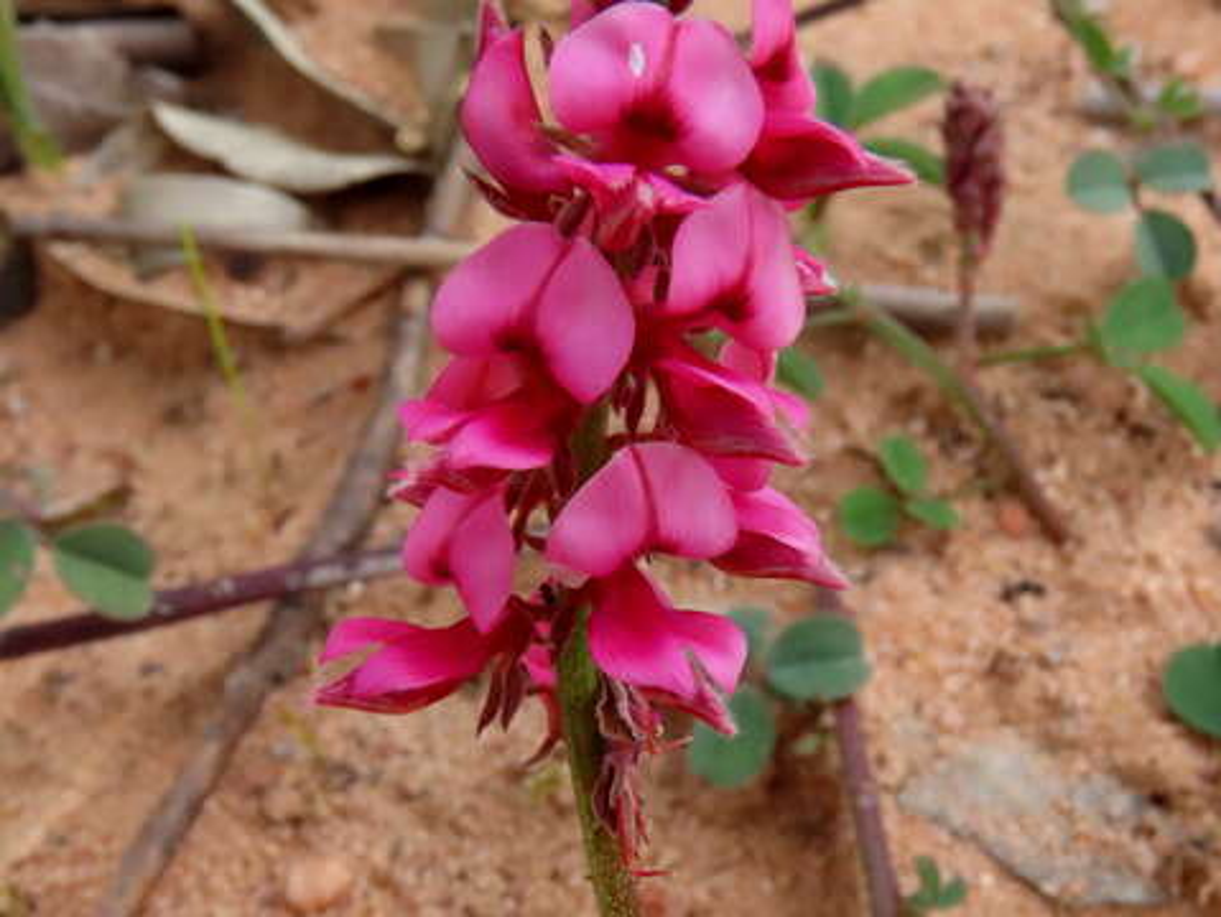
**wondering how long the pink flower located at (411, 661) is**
1.1 cm

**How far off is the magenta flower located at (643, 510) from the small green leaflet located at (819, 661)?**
6.2 cm

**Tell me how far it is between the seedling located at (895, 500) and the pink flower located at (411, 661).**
8.4 cm

